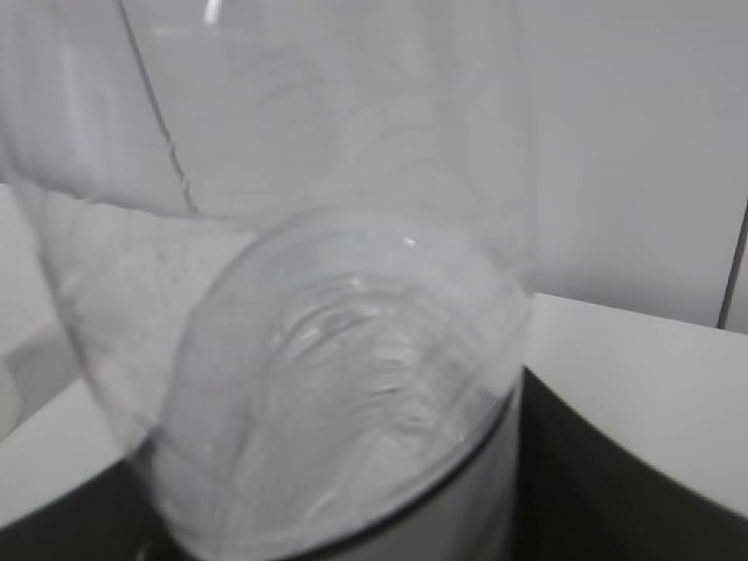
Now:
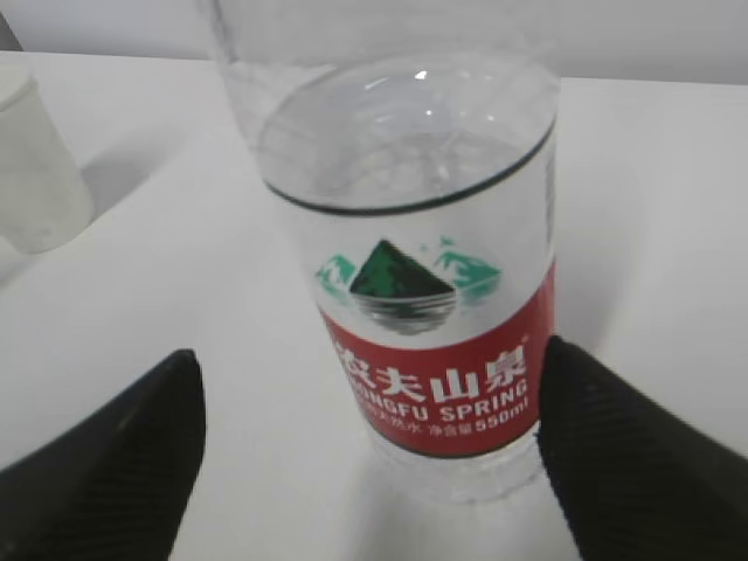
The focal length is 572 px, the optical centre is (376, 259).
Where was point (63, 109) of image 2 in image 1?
[12, 267]
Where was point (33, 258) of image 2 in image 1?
out of view
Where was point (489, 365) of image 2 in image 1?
out of view
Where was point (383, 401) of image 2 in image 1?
out of view
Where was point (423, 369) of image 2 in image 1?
out of view
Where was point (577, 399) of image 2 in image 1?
on the gripper
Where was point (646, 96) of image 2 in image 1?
[599, 331]
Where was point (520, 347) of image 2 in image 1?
out of view
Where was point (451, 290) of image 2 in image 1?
out of view
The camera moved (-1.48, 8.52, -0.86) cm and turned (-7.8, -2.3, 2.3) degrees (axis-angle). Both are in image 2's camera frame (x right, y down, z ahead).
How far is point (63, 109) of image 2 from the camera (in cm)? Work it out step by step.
Same point in image 1: (12, 267)
Lens distortion: small
With the camera's turn undone = (12, 267) rotated by (7.8, 2.3, -2.3) degrees = (41, 203)
Disparity in y = 203 - 109 = 94 px
Pixels from centre = 203 - 259 = -56 px
Depth = (focal length * move down - pixels from centre * move ahead) / disparity = (572 * 8.52 - (-56) * (-0.86)) / 94 = (4873.44 - 48.16) / 94 = 4825.28 / 94 = 51.3 cm
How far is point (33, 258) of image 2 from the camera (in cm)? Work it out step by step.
Same point in image 1: out of view, so can't triangulate
Estimated depth ~ 34.7 cm
